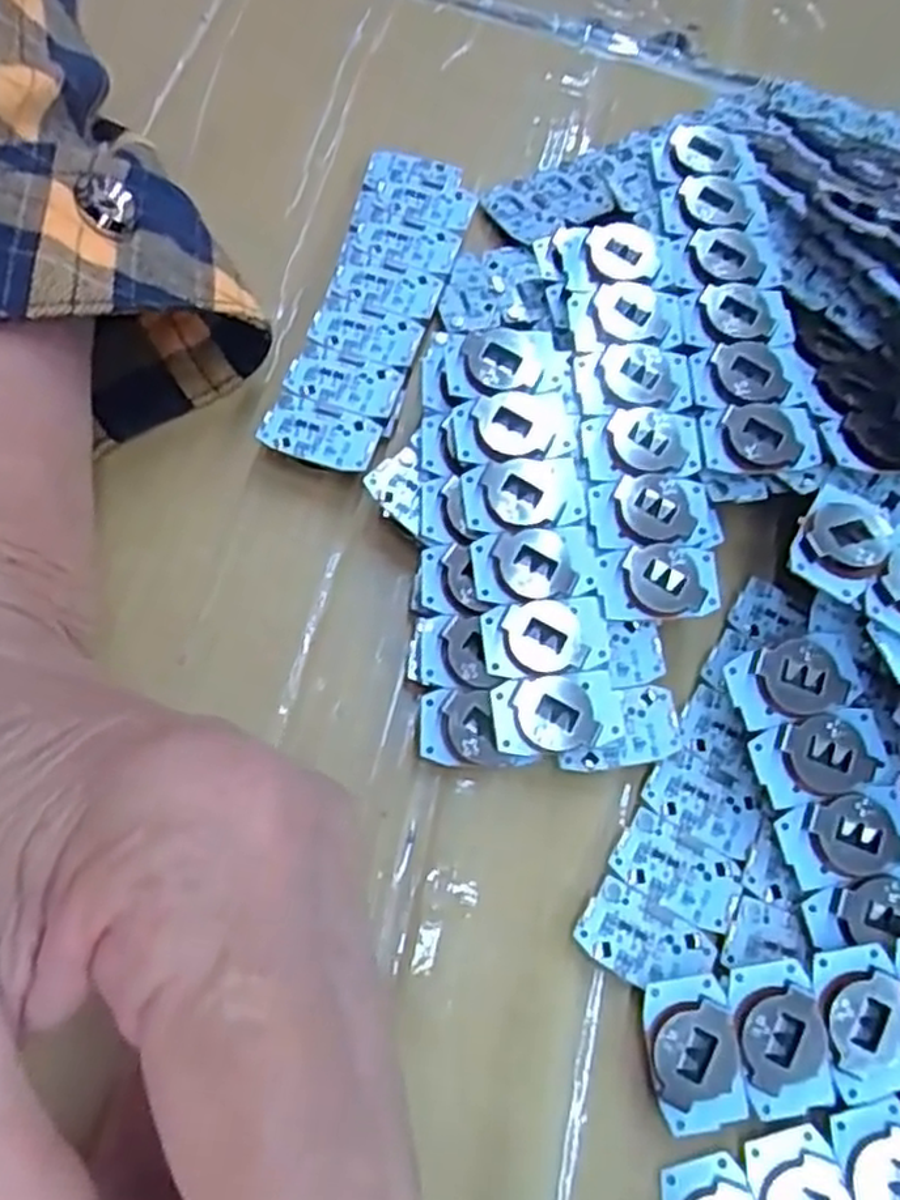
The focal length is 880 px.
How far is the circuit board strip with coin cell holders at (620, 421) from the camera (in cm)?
22.5
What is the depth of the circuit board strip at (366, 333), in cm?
25.2
